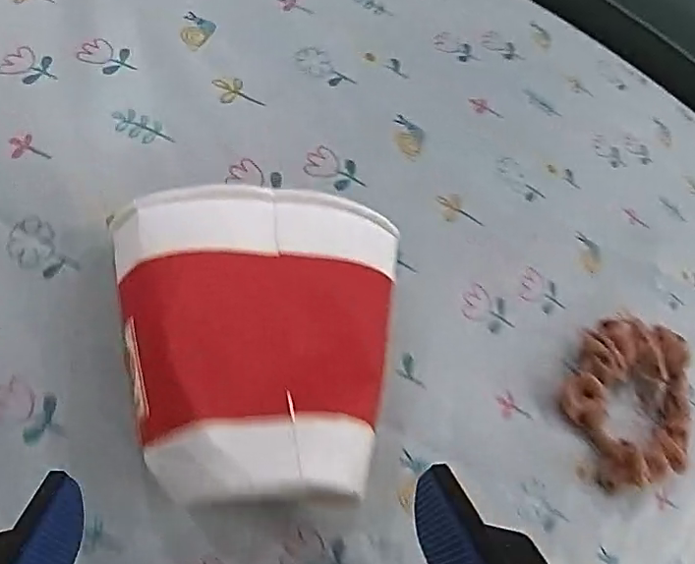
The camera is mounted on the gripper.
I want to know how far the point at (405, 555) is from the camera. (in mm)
183
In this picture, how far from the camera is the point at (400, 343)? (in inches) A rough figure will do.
8
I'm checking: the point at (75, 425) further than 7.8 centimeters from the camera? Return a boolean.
true
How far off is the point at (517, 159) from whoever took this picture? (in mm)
268
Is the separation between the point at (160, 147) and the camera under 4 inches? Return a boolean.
false
